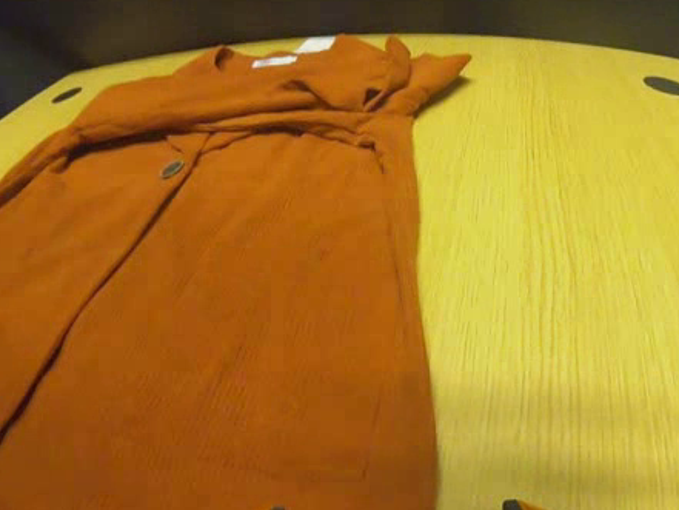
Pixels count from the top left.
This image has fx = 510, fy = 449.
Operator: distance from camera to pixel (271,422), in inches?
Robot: 7.7 inches
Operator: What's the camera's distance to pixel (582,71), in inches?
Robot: 18.9 inches
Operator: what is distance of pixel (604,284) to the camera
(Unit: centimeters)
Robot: 23.0 centimeters
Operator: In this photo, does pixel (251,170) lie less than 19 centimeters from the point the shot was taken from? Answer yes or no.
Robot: no
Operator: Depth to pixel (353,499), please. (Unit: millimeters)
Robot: 163 millimeters
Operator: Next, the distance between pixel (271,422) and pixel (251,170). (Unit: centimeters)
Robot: 22.9 centimeters
